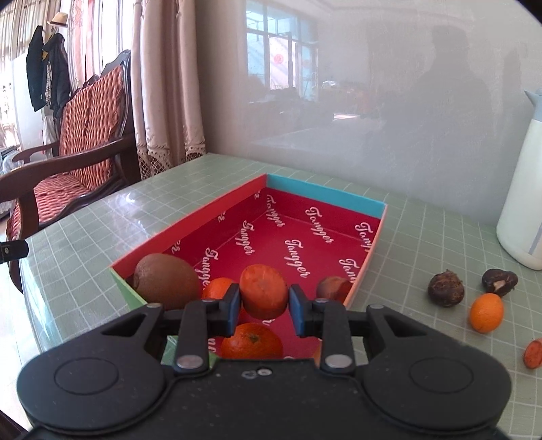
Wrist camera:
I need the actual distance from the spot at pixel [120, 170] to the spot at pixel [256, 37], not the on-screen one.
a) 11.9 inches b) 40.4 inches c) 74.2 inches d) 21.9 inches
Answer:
d)
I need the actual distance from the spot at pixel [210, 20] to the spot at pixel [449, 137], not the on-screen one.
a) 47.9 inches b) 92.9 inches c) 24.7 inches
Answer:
c)
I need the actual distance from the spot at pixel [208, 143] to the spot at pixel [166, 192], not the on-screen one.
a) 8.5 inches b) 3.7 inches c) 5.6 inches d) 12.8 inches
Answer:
d)
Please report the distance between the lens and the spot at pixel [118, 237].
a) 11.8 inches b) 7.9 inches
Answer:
a)
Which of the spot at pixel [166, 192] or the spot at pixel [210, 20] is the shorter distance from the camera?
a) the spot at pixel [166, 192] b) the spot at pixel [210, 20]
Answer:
a)
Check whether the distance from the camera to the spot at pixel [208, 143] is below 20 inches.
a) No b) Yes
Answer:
a)
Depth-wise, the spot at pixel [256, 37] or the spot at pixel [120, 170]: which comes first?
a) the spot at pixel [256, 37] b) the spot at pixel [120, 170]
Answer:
a)
